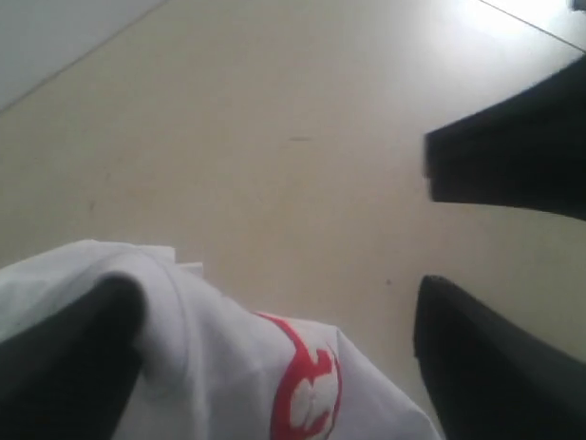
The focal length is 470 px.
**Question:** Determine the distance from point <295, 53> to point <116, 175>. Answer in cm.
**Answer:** 24 centimeters

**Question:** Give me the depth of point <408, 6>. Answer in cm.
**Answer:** 59 centimeters

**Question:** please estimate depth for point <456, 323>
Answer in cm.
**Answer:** 9 centimeters

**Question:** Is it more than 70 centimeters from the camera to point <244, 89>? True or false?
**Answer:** False

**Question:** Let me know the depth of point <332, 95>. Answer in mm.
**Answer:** 478 millimeters

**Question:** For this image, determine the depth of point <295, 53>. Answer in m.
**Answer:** 0.50 meters

